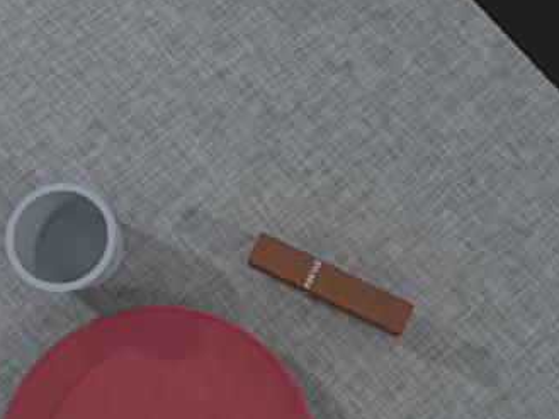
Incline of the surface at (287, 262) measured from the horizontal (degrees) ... 0
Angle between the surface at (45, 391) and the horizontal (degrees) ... 27
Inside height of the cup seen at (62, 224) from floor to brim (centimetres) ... 2.9
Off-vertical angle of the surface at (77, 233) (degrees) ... 90
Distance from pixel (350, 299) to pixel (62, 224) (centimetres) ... 14.9
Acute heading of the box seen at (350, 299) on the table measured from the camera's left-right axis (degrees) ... 26
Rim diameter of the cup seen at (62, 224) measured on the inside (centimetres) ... 4.4
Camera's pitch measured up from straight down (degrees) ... 12
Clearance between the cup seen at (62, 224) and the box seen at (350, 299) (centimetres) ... 6.0
